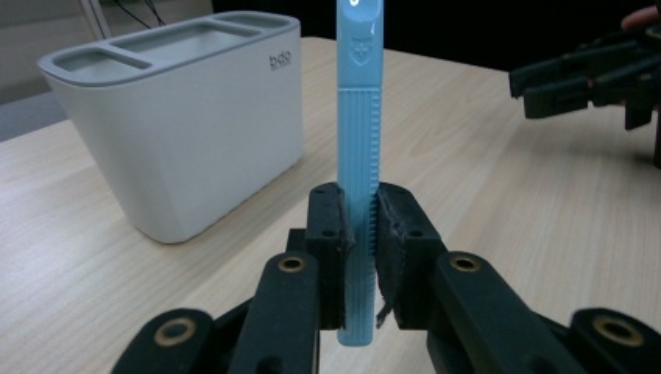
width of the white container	14 cm
